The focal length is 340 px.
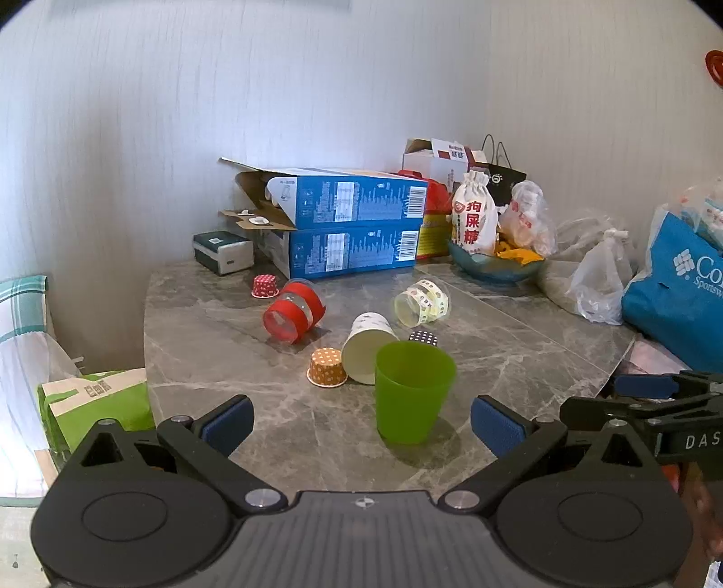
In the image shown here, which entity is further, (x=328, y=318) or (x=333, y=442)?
(x=328, y=318)

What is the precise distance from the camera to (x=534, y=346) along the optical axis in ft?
1.606

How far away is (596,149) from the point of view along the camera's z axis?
746mm

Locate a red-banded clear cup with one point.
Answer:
(294, 311)

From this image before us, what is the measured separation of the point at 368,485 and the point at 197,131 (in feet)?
2.500

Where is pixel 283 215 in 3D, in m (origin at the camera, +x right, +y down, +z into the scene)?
(-0.152, -0.204, 0.631)

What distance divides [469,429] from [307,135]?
76.7 centimetres

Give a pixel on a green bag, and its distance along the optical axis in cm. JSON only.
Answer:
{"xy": [97, 410], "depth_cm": 36.3}

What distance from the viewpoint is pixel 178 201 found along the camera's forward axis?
0.660 m

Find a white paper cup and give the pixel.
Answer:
[368, 346]

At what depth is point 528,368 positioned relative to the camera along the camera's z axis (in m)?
0.435

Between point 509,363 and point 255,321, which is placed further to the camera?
point 255,321

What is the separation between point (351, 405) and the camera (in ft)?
1.168

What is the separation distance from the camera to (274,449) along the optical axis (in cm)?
29.1

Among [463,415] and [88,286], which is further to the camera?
[88,286]

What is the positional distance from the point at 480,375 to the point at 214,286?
1.622 ft

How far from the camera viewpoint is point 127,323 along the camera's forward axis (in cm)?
69.6

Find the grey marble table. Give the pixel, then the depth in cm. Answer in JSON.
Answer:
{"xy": [520, 362], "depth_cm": 44.7}

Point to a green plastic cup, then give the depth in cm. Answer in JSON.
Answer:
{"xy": [412, 390], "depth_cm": 26.6}

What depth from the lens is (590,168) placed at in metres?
0.788

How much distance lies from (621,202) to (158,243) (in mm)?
1258

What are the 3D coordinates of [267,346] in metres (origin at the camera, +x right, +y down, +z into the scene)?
(-0.125, 0.036, 0.441)
